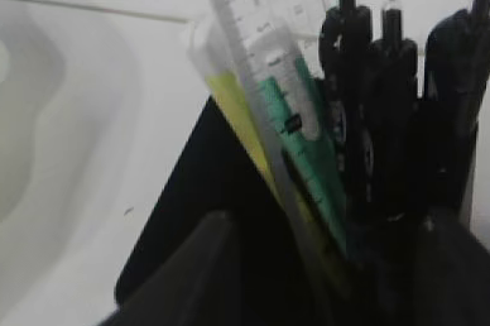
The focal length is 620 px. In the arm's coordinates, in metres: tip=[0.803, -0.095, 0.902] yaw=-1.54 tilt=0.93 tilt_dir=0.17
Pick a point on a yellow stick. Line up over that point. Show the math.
Yellow stick: at (239, 102)
Going straight down, the gripper lands at: (379, 323)
Error right in the image ≈ -0.026 m
Error up in the image ≈ 0.041 m
Image right, in the arm's axes = (cos(yaw), sin(yaw)) = (cos(-1.54), sin(-1.54)) = (0.031, -1.000)
Image up, in the arm's axes = (-sin(yaw), cos(yaw)) = (1.000, 0.031)
Move = error right * image right + error up * image up = -0.026 * (0.031, -1.000) + 0.041 * (1.000, 0.031) = (0.040, 0.027) m
Target = tip + move = (0.803, -0.095) + (0.040, 0.027) = (0.843, -0.068) m
Length of the move = sqrt(0.040^2 + 0.027^2) = 0.048 m
Already lined up (within 0.02 m)? 0.048 >= 0.02, so no
